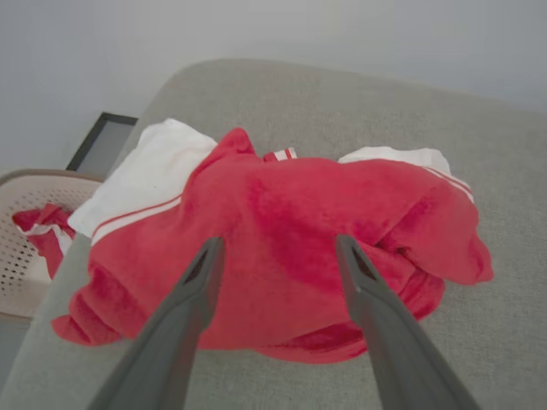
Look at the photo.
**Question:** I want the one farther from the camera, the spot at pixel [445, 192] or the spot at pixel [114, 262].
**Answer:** the spot at pixel [114, 262]

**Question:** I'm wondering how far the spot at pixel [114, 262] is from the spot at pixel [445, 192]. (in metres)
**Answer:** 0.213 m

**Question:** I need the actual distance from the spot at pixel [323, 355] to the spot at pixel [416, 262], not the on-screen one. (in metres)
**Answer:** 0.079 m

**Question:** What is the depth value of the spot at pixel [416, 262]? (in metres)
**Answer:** 0.156 m

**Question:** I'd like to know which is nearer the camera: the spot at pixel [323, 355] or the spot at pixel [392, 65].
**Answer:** the spot at pixel [323, 355]

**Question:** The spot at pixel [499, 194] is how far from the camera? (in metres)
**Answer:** 0.254 m

